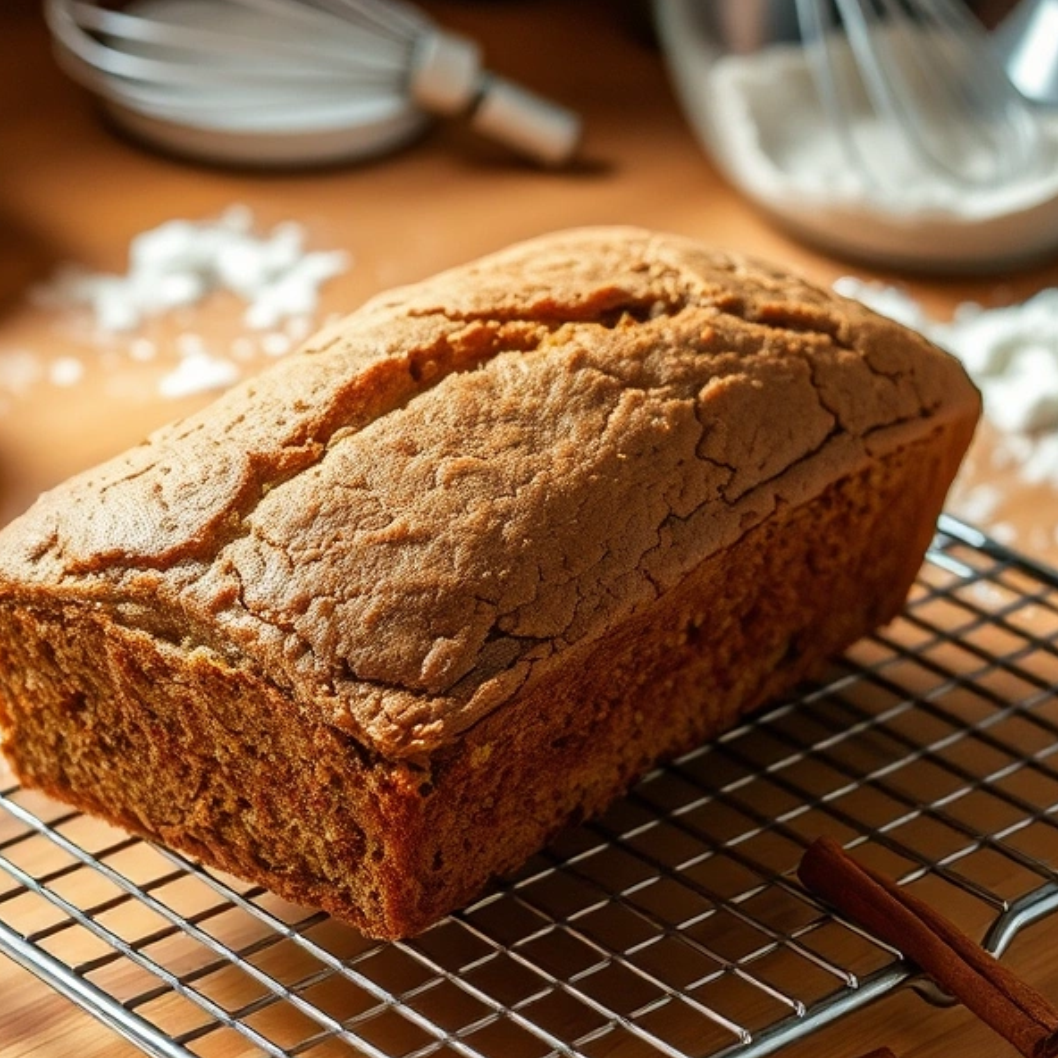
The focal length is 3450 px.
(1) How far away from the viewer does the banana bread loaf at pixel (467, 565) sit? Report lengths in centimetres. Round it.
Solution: roughly 70 cm
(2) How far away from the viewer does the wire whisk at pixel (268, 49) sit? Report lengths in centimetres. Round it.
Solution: roughly 106 cm
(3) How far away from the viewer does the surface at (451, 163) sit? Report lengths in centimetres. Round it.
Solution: roughly 105 cm
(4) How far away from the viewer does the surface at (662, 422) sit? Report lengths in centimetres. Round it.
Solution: roughly 73 cm
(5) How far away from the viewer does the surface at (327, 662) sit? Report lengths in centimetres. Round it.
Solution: roughly 69 cm
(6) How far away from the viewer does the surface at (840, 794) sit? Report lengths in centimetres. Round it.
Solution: roughly 74 cm
